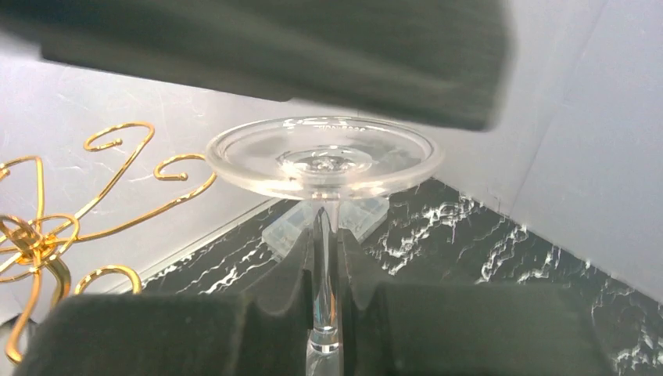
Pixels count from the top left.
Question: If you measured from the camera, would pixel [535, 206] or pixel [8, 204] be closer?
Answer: Pixel [8, 204].

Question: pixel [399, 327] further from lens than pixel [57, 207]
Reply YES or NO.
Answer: NO.

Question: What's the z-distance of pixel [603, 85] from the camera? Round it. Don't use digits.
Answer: Forty-three centimetres.

